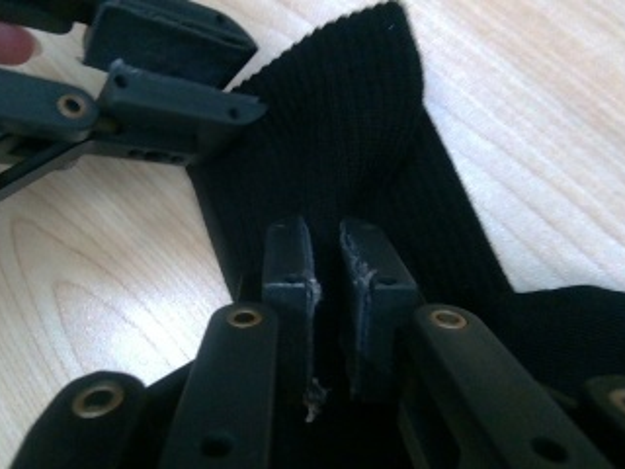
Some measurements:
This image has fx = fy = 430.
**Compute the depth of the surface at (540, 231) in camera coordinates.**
About 12.3 cm.

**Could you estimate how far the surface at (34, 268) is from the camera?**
About 13.0 cm.

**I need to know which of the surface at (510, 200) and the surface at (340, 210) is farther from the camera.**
The surface at (510, 200).

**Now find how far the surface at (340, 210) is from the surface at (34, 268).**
About 10.2 cm.

